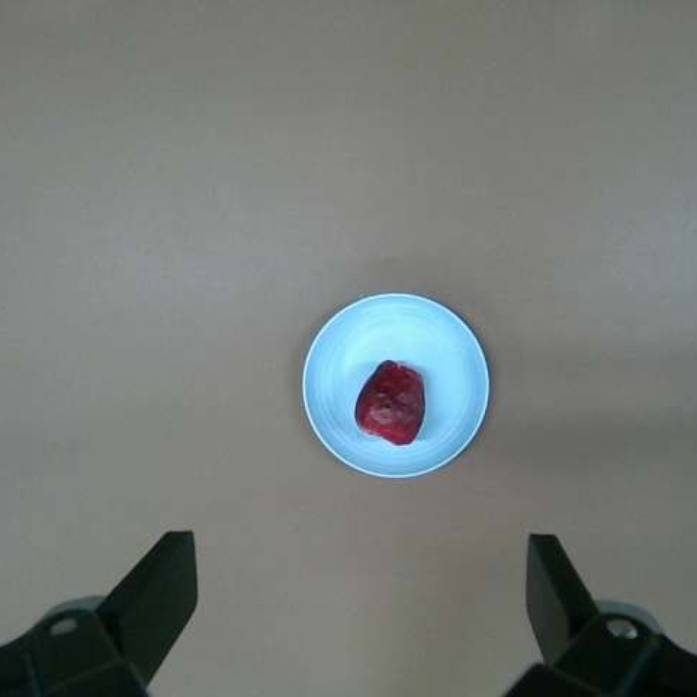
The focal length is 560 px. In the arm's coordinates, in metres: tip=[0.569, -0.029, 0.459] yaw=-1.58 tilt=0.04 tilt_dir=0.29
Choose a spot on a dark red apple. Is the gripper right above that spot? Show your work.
Dark red apple: pixel (392, 401)
Spot straight below the gripper: (391, 398)
Gap right in the picture ≈ 0.001 m
Gap up in the picture ≈ -0.003 m
Picture right, in the arm's axes = (cos(yaw), sin(yaw)) = (cos(-1.58), sin(-1.58)) = (-0.009, -1.000)
Picture up, in the arm's axes = (-sin(yaw), cos(yaw)) = (1.000, -0.009)
Move = gap right × picture right + gap up × picture up = 0.001 × (-0.009, -1.000) + (-0.003) × (1.000, -0.009) = (-0.003, -0.001) m
Goal = tip + move = (0.569, -0.029) + (-0.003, -0.001) = (0.566, -0.030) m
Distance to move = √((-0.003)² + (-0.001)²) = 0.003 m
Lined up (within 0.02 m)? 0.003 < 0.02, so yes
